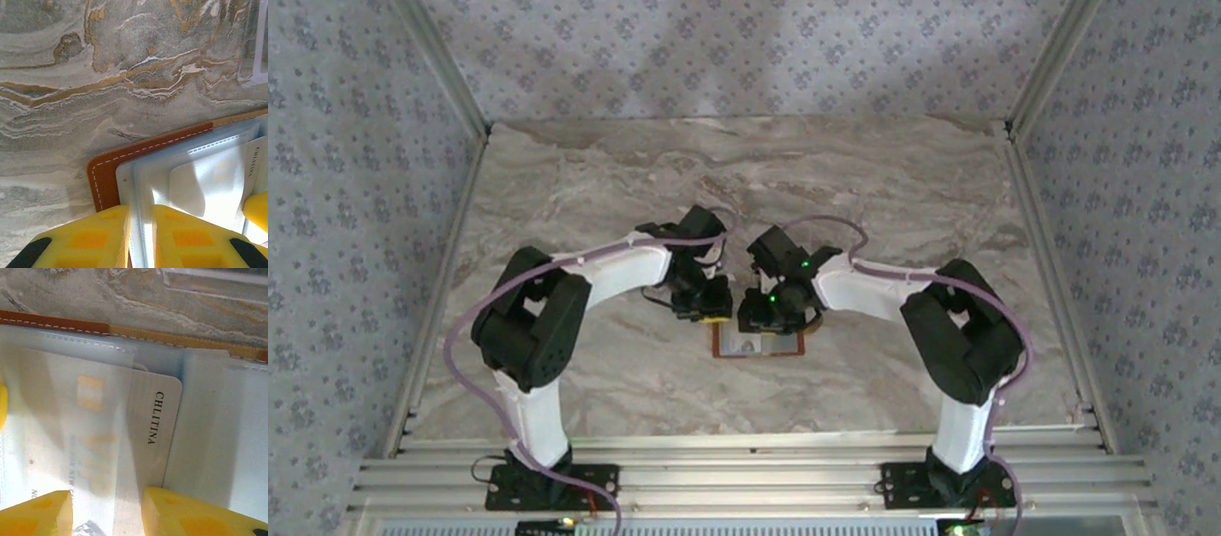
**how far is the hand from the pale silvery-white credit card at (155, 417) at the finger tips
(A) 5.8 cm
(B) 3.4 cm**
B

